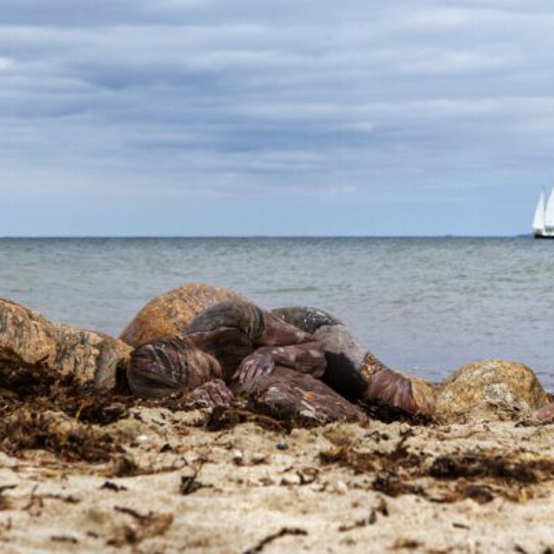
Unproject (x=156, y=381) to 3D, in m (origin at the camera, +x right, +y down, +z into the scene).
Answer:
(-0.96, 0.83, 7.47)

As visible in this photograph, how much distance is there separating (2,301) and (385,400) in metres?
3.28

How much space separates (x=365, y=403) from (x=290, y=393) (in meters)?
1.32

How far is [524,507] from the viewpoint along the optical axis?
4167 mm

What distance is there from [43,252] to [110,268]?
87.0ft

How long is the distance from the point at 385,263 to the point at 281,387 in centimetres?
4247

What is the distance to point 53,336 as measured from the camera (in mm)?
7501

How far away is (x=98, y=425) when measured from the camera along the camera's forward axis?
19.6 ft

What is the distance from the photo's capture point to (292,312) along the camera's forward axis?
932 centimetres

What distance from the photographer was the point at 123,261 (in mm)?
53319

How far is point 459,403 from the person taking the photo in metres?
9.11

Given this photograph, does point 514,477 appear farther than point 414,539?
Yes

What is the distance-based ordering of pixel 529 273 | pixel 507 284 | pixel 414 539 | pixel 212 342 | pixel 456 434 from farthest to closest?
pixel 529 273 > pixel 507 284 > pixel 212 342 > pixel 456 434 > pixel 414 539

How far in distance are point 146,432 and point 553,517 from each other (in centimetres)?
275

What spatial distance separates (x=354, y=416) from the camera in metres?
7.05

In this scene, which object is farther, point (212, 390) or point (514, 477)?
point (212, 390)

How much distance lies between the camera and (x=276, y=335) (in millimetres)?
8465

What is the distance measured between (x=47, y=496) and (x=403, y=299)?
20.6 metres

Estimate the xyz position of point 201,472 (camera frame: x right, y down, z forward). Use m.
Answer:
(-0.39, 1.01, 4.82)

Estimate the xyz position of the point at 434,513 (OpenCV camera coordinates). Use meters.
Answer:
(0.70, 1.04, 4.05)

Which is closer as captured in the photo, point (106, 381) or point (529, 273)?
point (106, 381)

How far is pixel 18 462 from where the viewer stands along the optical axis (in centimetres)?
498

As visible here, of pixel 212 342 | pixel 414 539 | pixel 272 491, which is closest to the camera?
pixel 414 539
